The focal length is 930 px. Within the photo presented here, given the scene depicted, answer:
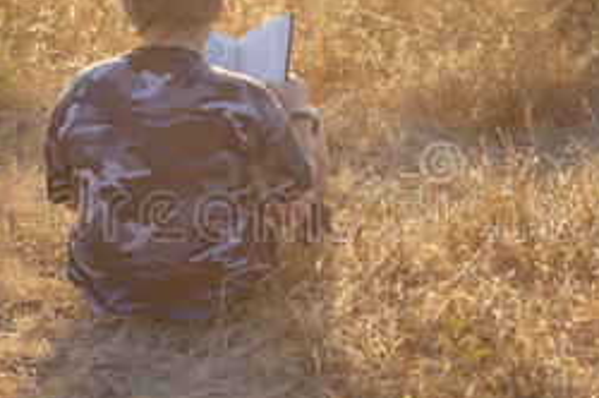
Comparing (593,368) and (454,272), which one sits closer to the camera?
(593,368)

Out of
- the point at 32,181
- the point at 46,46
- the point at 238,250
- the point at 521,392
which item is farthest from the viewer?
the point at 46,46

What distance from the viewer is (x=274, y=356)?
308 centimetres

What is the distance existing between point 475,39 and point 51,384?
3.07 metres

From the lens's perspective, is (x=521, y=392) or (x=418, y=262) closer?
(x=521, y=392)

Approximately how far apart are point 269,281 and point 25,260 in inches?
40.4

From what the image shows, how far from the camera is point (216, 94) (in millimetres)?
2912

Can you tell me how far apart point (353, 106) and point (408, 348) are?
76.3 inches

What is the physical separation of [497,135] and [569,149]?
372mm

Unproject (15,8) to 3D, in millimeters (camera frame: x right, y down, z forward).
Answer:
(-1530, -1029, 5045)

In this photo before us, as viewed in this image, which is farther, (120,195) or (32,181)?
(32,181)

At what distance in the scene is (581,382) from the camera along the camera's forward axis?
8.54ft

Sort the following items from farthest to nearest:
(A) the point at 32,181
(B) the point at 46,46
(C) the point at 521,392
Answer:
(B) the point at 46,46 > (A) the point at 32,181 > (C) the point at 521,392

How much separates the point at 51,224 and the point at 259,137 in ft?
4.11

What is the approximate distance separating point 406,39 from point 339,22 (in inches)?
16.8

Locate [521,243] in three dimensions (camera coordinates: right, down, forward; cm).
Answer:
(80, 16, 333)

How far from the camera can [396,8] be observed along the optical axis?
17.4 feet

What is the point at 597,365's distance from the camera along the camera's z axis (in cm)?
272

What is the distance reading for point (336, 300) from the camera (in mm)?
3228

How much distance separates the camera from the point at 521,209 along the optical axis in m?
3.51

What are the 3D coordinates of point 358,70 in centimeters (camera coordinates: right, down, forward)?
(31, -67, 485)

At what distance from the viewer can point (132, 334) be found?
3.29 metres

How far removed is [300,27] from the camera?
16.9 ft
